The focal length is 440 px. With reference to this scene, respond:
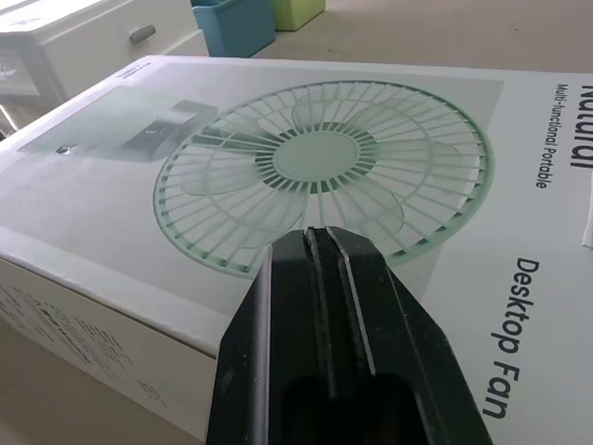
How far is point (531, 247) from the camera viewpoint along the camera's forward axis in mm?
102

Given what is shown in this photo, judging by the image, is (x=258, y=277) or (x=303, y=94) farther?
(x=303, y=94)

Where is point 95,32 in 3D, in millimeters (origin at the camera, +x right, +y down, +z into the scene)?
(-155, -147, 332)

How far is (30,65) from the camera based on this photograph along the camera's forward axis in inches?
12.41

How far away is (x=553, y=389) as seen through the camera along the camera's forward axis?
7.7 cm

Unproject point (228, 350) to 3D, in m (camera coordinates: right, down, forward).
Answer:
(-0.010, 0.019, 0.065)

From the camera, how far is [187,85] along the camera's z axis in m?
0.21

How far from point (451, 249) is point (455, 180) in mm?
27

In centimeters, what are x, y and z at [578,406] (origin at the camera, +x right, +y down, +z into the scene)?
(4.8, 3.2, 7.5)

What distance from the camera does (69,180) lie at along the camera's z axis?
16.2cm

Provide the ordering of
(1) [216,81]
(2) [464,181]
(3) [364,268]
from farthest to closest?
1. (1) [216,81]
2. (2) [464,181]
3. (3) [364,268]

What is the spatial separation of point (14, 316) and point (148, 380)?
9.8 centimetres

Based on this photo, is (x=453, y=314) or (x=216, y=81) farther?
(x=216, y=81)

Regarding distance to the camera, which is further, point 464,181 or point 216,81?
point 216,81

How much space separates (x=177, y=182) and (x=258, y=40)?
402 mm

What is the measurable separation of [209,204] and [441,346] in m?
0.09

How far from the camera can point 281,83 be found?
193 mm

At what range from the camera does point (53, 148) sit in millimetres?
185

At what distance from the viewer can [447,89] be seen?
163 mm

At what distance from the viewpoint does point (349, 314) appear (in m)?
0.07

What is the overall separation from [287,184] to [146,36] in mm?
295

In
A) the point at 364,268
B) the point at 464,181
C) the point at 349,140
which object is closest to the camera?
the point at 364,268

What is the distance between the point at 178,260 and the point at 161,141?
2.82 inches
